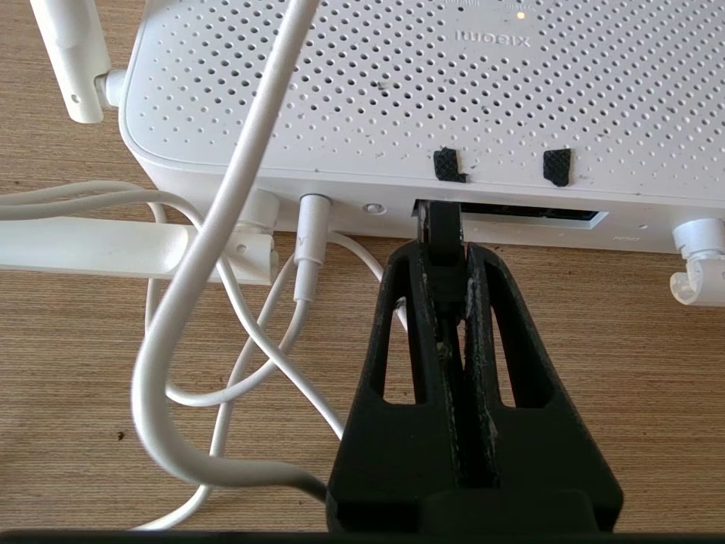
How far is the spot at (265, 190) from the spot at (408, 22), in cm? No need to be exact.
around 7 cm
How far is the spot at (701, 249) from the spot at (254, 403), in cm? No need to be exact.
around 14 cm
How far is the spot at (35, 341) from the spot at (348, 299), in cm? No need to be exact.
around 9 cm
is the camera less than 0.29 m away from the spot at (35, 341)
yes
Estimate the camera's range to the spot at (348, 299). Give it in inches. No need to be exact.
around 6 in
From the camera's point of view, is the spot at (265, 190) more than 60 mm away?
yes
